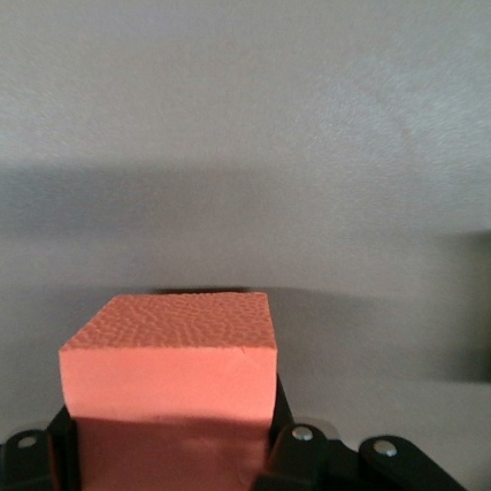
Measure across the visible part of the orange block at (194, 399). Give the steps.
Physical size ≈ 5.7 cm
Endpoints: (64, 399), (274, 399)
Size in the image = 274 − 64 = 210 px
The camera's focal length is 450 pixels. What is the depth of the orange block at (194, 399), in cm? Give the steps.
Depth = focal length × physical size / size in the image = 450 × 5.7 / 210 = 12.2 cm
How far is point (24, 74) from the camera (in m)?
0.183
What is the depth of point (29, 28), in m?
0.180
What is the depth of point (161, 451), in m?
0.121
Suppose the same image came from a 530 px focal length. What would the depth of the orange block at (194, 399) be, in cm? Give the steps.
Depth = focal length × physical size / size in the image = 530 × 5.7 / 210 = 14.4 cm
